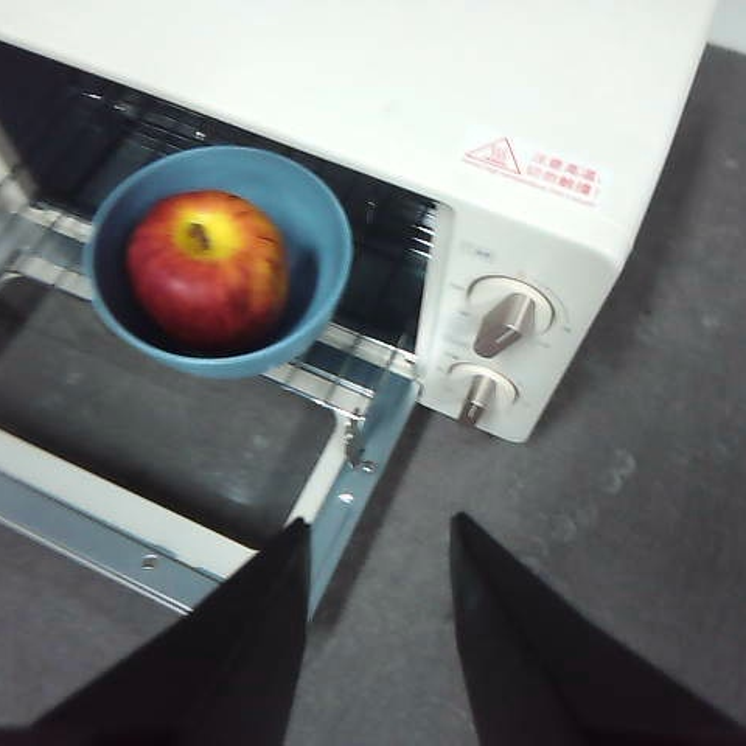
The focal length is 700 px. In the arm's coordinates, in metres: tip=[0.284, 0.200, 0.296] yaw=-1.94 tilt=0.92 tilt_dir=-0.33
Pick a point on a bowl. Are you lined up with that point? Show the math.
Bowl: pixel (311, 235)
Going straight down, the gripper lands at: (395, 712)
Offset right in the picture: about -0.041 m
Offset up in the picture: about 0.206 m
Picture right, in the arm's axes = (cos(yaw), sin(yaw)) = (cos(-1.94), sin(-1.94)) = (-0.361, -0.933)
Picture up, in the arm's axes = (-sin(yaw), cos(yaw)) = (0.933, -0.361)
Move = offset right * picture right + offset up * picture up = -0.041 * (-0.361, -0.933) + 0.206 * (0.933, -0.361) = (0.207, -0.036) m
Target = tip + move = (0.284, 0.200) + (0.207, -0.036) = (0.491, 0.164) m
Length of the move = sqrt(0.207^2 + (-0.036)^2) = 0.210 m
Lined up (within 0.02 m)? 0.210 >= 0.02, so no
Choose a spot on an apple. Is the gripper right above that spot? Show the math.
Apple: pixel (209, 268)
Going straight down, the gripper lands at: (395, 712)
Offset right in the picture: about -0.080 m
Offset up in the picture: about 0.160 m
Picture right, in the arm's axes = (cos(yaw), sin(yaw)) = (cos(-1.94), sin(-1.94)) = (-0.361, -0.933)
Picture up, in the arm's axes = (-sin(yaw), cos(yaw)) = (0.933, -0.361)
Move = offset right * picture right + offset up * picture up = -0.080 * (-0.361, -0.933) + 0.160 * (0.933, -0.361) = (0.178, 0.017) m
Target = tip + move = (0.284, 0.200) + (0.178, 0.017) = (0.462, 0.217) m
Length of the move = sqrt(0.178^2 + 0.017^2) = 0.179 m
Lined up (within 0.02 m)? 0.179 >= 0.02, so no
